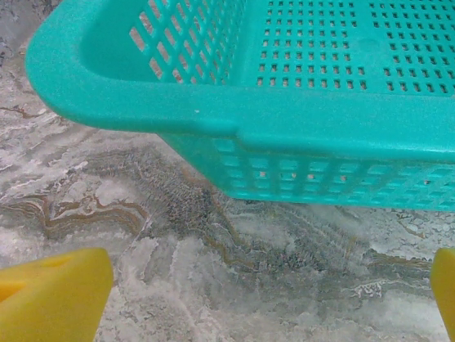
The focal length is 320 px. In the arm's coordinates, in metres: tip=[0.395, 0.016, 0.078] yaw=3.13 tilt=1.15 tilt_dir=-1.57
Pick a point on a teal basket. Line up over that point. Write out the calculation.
Teal basket: pixel (331, 76)
Spot straight below the gripper: (272, 315)
Gap right in the image ≈ 0.043 m
Gap up in the image ≈ 0.152 m
Image right, in the arm's axes = (cos(yaw), sin(yaw)) = (cos(3.13), sin(3.13)) = (-1.000, 0.012)
Image up, in the arm's axes = (-sin(yaw), cos(yaw)) = (-0.012, -1.000)
Move = gap right × image right + gap up × image up = 0.043 × (-1.000, 0.012) + 0.152 × (-0.012, -1.000) = (-0.045, -0.151) m
Target = tip + move = (0.395, 0.016) + (-0.045, -0.151) = (0.350, -0.135) m
Length of the move = √((-0.045)² + (-0.151)²) = 0.158 m
Lined up already (within 0.02 m)? 0.158 ≥ 0.02, so no
